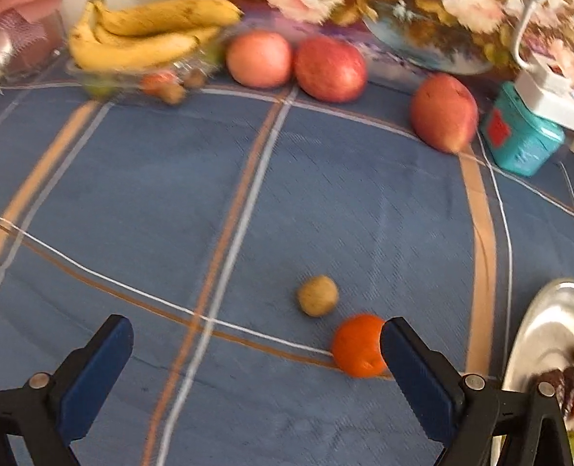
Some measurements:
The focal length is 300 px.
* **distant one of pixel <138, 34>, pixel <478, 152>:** Pixel <478, 152>.
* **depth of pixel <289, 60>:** 0.272m.
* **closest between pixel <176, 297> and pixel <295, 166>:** Pixel <176, 297>.
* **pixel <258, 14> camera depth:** 0.279m.
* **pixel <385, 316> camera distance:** 0.191m.
